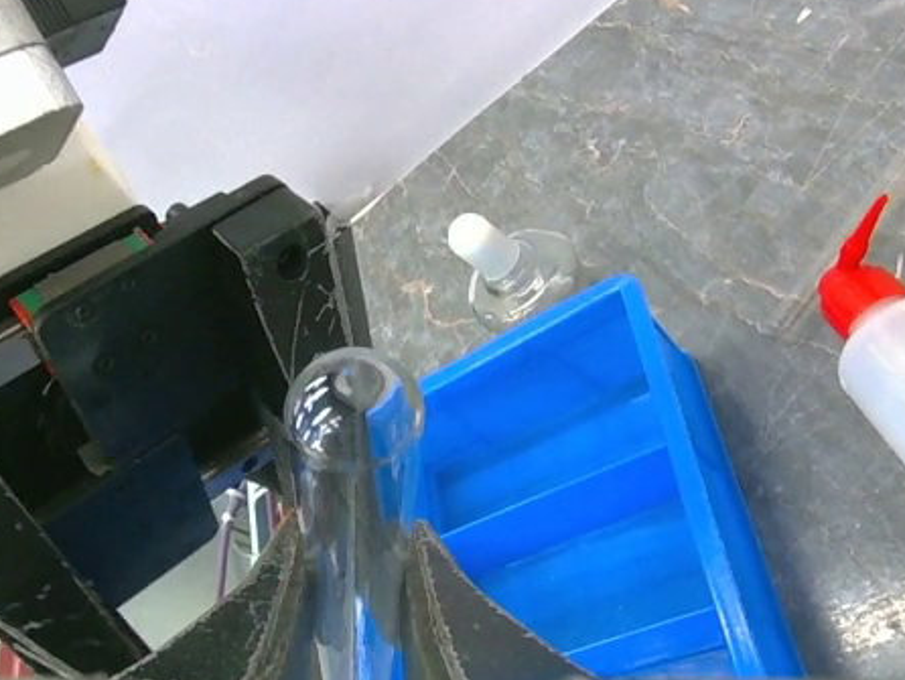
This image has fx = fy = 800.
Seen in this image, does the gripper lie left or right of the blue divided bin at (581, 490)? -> left
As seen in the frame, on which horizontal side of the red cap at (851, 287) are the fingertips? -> left
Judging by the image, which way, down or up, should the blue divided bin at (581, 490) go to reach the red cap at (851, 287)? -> up
